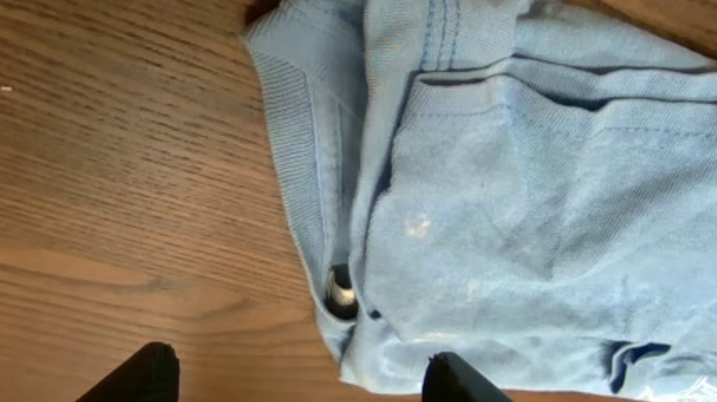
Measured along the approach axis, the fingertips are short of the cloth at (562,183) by 8.9 centimeters.
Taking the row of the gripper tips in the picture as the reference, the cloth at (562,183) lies above it.
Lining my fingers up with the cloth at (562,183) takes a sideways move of 8.5 centimeters to the right.
